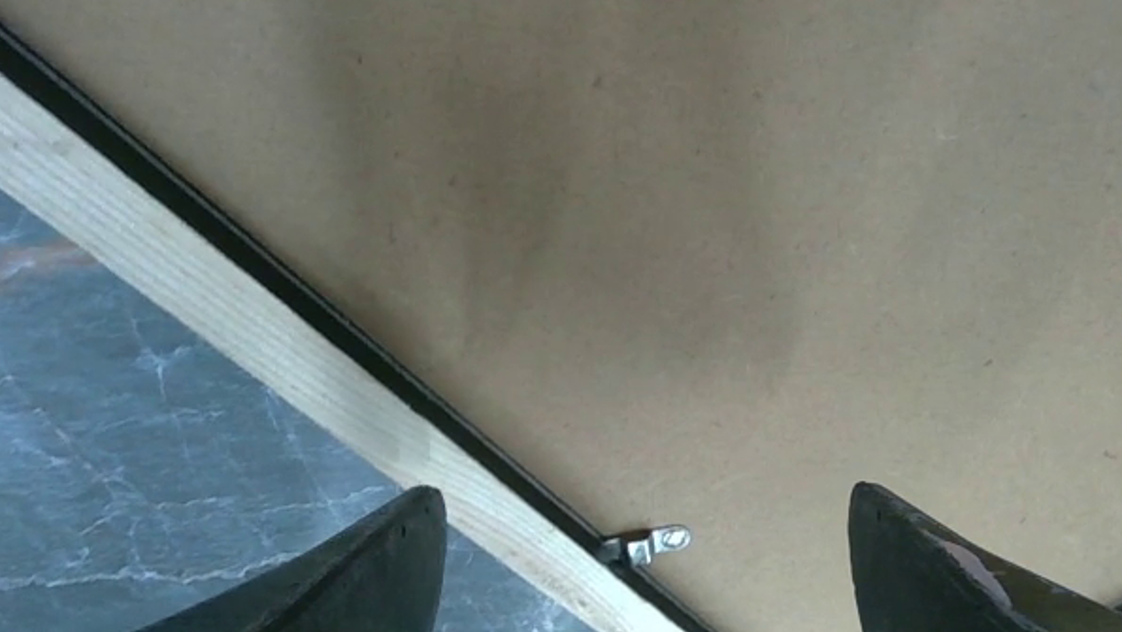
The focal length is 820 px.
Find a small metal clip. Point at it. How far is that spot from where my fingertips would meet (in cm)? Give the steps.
Where the fingertips would meet: pixel (643, 506), depth ≈ 14.9 cm
Small metal clip: pixel (632, 548), depth ≈ 19.4 cm
Ahead = object depth − fingertip depth = 19.4 − 14.9 = 4.5 cm
Right of the fingertips ≈ -0.3 cm
Down from the fingertips ≈ 1.6 cm
Straight-line distance = √(ahead² + right² + down²) = √(4.5² + (-0.3)² + 1.6²) = 4.8 cm
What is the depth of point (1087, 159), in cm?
15.3
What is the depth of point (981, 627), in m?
0.090
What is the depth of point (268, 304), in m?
0.138
